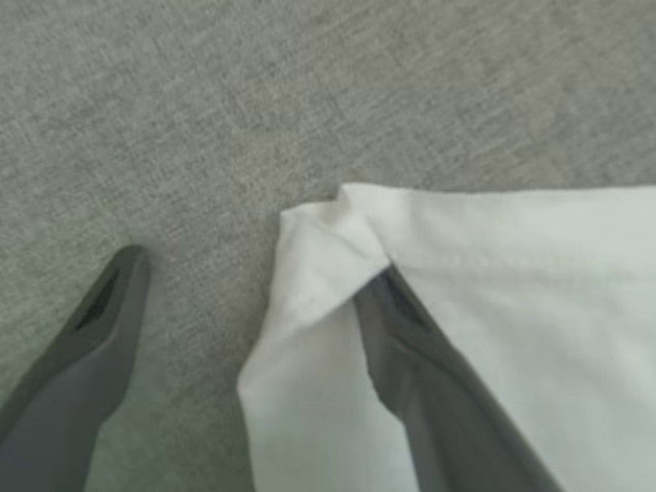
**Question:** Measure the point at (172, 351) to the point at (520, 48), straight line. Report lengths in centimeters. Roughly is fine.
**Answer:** 8 centimetres.

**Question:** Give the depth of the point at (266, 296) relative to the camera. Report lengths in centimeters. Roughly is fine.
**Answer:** 9 centimetres.

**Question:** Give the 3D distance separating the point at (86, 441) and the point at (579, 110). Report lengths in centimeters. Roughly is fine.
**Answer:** 10 centimetres.

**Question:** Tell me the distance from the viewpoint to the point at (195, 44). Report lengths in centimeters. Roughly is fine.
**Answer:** 9 centimetres.

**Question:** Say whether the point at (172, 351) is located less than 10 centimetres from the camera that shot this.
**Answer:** Yes.

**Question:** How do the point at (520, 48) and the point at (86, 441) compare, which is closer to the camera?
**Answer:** The point at (86, 441).

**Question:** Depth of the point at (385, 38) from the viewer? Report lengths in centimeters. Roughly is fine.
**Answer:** 9 centimetres.

